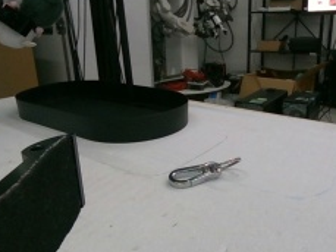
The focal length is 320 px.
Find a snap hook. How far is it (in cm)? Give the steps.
Location: (202, 172)
Endpoints: (170, 180), (228, 168)
Apparent size = √((228 − 170)² + (180 − 168)²) = 59 px
True size ≈ 5.5 cm
Distance from the camera = focal length × true size ÷ apparent size = 320 × 5.5 ÷ 59 = 29.8 cm
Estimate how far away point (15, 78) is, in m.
1.929
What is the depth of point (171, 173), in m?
0.281
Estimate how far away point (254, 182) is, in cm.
27.8
